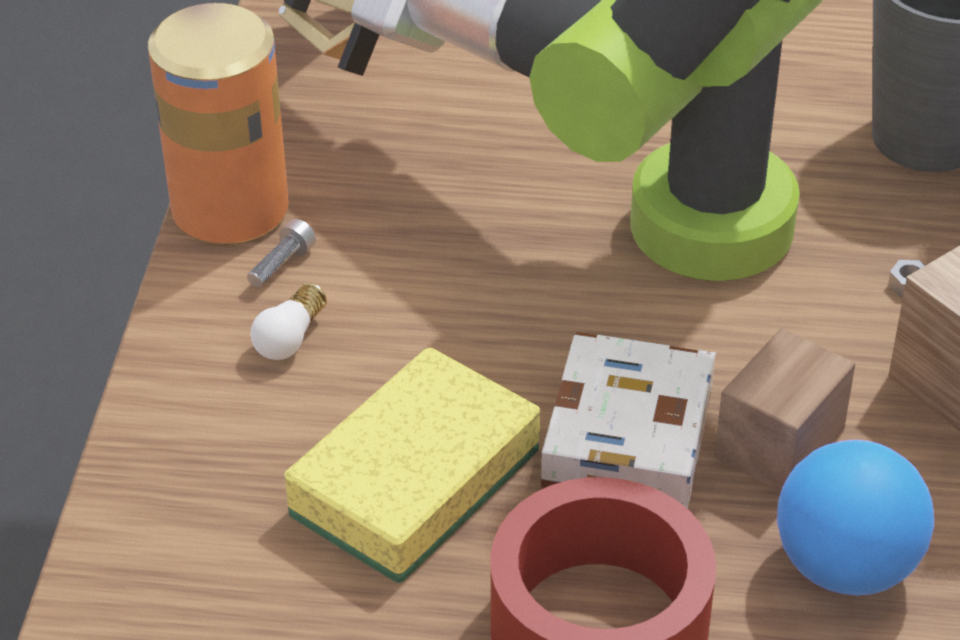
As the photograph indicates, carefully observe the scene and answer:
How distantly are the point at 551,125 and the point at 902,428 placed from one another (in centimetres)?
23.6

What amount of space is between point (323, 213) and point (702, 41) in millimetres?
267

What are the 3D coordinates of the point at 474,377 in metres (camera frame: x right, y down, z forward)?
(-0.003, 0.029, 1.036)

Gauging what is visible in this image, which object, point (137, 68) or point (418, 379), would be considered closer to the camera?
point (418, 379)

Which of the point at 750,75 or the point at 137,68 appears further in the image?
the point at 137,68

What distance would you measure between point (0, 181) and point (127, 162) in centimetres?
14.3

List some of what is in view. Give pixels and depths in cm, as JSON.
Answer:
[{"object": "box", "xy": [629, 414], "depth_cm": 102.2}, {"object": "ball", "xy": [855, 517], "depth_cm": 92.6}]

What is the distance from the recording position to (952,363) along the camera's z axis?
1030 mm

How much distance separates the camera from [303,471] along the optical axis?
99.0cm

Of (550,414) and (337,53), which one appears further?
(337,53)

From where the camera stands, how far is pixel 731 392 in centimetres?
100.3

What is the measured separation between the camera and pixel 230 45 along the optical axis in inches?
42.73

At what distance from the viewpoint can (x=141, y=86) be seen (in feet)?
8.080

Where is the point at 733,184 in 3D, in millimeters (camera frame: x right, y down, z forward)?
(135, -72, 1106)

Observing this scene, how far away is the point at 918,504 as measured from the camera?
0.936 metres

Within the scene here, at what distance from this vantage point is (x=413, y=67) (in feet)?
4.178

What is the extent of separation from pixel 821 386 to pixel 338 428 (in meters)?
0.236

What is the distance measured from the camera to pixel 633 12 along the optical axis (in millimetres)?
1017
